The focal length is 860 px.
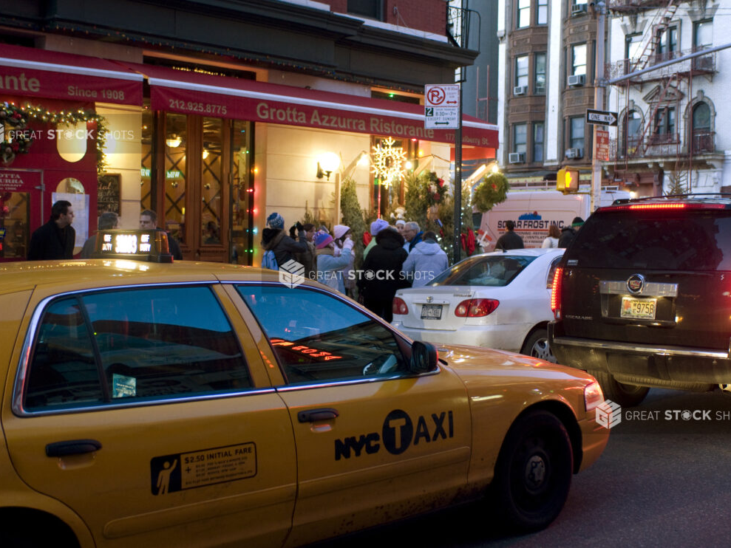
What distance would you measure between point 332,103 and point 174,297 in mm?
10017

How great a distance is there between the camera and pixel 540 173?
4254 centimetres

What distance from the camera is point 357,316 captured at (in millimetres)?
4426

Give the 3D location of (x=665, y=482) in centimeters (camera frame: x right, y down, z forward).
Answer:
(208, 144, 590)

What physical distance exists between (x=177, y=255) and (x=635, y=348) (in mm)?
4921

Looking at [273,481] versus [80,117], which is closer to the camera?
[273,481]

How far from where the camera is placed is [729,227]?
6671 millimetres

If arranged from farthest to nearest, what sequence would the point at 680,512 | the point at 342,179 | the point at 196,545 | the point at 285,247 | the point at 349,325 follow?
the point at 342,179
the point at 285,247
the point at 680,512
the point at 349,325
the point at 196,545

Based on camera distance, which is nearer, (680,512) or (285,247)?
(680,512)

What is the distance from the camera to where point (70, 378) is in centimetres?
328

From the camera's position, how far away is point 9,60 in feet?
34.5

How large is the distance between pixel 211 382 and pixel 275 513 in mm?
630

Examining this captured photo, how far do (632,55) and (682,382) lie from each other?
36.9 m

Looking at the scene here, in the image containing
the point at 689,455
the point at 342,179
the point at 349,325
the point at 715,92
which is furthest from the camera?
the point at 715,92

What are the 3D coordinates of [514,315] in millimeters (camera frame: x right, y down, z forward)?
(1597, 449, 9188)

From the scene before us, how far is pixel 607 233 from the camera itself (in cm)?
737

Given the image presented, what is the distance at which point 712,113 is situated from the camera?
3785 cm

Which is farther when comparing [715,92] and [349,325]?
[715,92]

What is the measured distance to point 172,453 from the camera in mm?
3393

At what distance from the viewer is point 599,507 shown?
17.7 feet

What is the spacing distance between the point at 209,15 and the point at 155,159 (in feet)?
8.18

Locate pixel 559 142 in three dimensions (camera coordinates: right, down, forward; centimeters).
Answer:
(956, -649, 4203)

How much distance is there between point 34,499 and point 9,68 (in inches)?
349
